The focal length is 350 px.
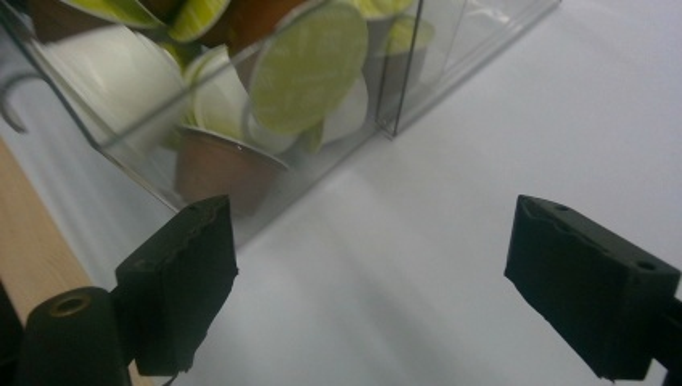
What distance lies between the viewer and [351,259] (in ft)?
0.558

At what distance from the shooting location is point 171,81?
0.132 meters

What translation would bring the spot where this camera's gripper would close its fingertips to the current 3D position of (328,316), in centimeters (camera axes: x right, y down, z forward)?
(-1.4, 4.9, 4.5)

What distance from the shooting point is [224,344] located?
5.98 inches

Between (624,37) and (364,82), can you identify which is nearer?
(364,82)

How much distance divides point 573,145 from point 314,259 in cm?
16.3

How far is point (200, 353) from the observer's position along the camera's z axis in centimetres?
15.1

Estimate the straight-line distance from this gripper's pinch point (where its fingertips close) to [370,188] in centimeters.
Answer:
7.7

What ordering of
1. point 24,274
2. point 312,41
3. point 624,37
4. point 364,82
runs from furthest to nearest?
point 624,37 → point 24,274 → point 364,82 → point 312,41

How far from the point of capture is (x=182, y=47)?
0.561 feet

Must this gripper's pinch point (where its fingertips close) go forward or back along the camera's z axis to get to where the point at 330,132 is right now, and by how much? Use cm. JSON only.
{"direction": "forward", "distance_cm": 5.5}

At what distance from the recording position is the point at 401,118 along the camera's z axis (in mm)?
211

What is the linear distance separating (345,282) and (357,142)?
0.263 ft

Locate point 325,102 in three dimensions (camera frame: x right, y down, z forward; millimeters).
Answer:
(-6, -37, 144)

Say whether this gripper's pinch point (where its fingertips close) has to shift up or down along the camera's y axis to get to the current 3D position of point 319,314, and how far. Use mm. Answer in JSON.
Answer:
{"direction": "down", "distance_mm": 49}

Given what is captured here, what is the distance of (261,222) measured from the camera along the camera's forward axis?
176mm

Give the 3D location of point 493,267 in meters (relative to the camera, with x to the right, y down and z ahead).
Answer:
(0.073, 0.036, 0.168)

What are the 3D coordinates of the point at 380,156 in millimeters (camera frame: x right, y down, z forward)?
(23, -20, 199)

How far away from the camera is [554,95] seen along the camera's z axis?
0.722 ft

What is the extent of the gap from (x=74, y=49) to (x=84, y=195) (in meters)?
0.099

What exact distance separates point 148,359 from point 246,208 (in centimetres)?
10.2

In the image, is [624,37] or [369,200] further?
[624,37]

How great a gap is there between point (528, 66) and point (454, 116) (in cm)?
7.1

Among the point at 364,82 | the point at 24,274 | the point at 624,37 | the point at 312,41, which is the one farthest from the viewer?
the point at 624,37

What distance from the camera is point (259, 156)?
0.477 ft

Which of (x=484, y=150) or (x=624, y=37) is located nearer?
(x=484, y=150)

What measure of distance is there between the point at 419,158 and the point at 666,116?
156 millimetres
